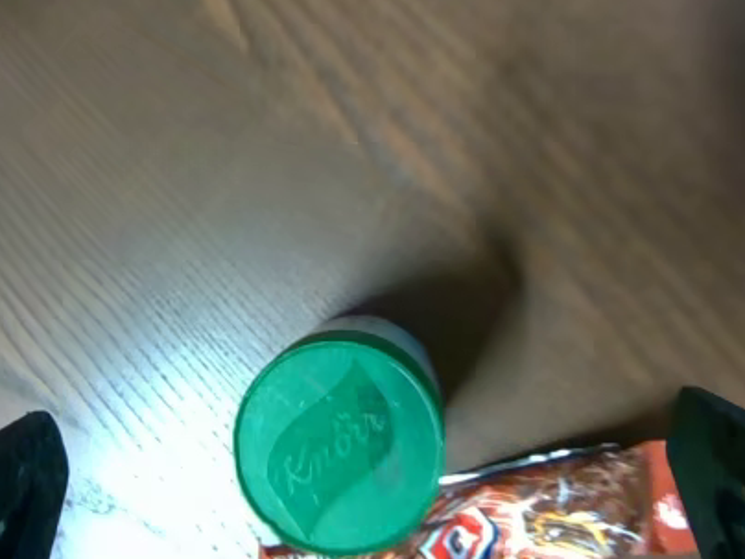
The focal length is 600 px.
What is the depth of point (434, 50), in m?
0.267
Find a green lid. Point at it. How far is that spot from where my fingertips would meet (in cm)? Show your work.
Where the fingertips would meet: at (351, 455), depth ~ 9.5 cm
Green lid: at (334, 447), depth ~ 18.2 cm
Forward = object depth - fingertip depth = 18.2 - 9.5 = 8.7 cm
Right of the fingertips ~ -0.5 cm
Down from the fingertips ~ 2.9 cm
Total distance = sqrt(forward**2 + right**2 + down**2) = sqrt(8.7**2 + (-0.5)**2 + 2.9**2) = 9.2 cm
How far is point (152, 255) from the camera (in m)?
0.277
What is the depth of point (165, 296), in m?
0.276
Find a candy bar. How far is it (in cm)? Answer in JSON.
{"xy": [552, 511], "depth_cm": 23.0}
